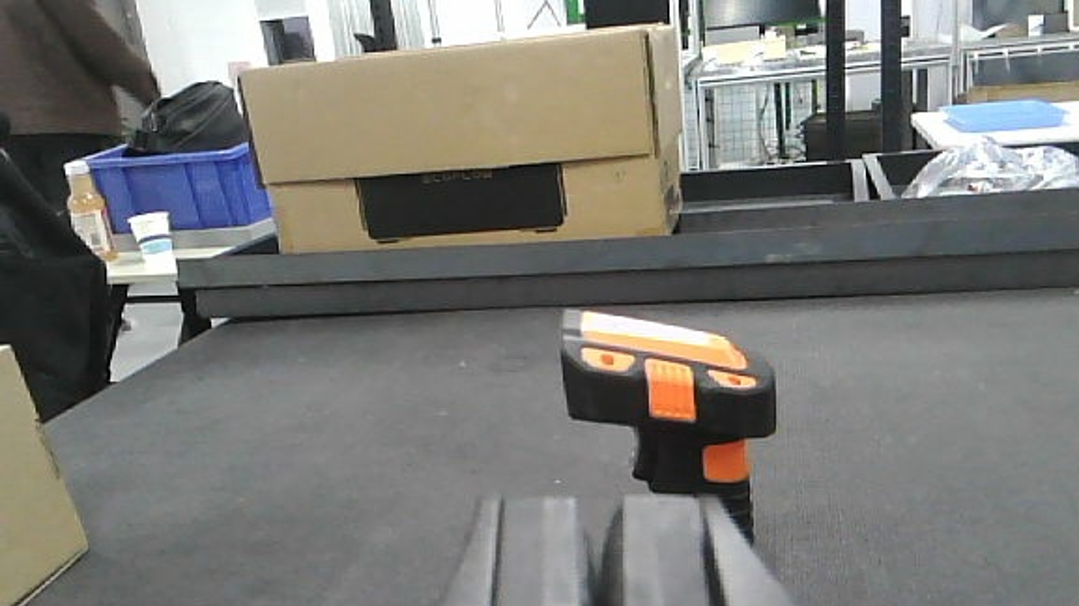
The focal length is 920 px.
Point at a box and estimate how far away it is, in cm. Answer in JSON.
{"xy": [526, 139], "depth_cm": 103.8}
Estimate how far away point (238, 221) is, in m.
1.865
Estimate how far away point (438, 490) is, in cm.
67.5
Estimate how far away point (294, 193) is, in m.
1.108
